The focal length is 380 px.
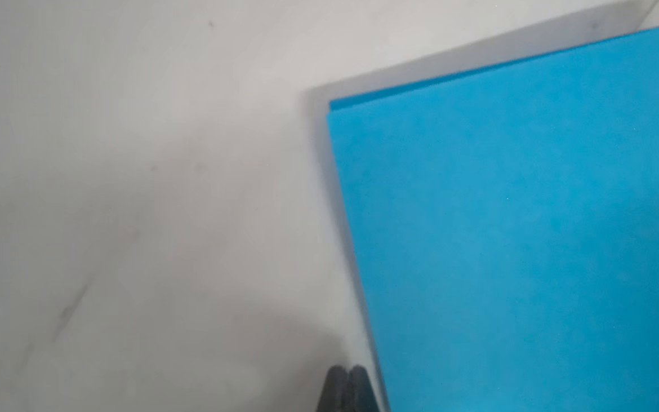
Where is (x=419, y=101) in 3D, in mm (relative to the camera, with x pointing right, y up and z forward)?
(23, 24, 91)

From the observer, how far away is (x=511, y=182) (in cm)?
9.9

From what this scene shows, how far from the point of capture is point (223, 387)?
9.8 cm

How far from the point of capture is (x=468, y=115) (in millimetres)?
94

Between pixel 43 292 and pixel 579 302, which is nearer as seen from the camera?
pixel 43 292

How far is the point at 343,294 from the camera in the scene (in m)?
0.099

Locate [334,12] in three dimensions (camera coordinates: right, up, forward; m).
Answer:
(0.001, 0.043, 0.087)

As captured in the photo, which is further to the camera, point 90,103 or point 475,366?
point 475,366

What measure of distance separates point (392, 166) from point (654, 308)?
3.73 inches

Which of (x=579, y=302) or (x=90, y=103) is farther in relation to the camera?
(x=579, y=302)

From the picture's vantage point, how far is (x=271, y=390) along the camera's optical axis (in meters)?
0.100

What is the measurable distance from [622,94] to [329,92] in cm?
8.1

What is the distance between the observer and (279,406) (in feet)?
0.331

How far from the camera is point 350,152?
0.091m

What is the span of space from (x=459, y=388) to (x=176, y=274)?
80 millimetres

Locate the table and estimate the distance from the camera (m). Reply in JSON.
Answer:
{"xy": [46, 140], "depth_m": 0.082}

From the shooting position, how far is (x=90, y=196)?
0.086 m
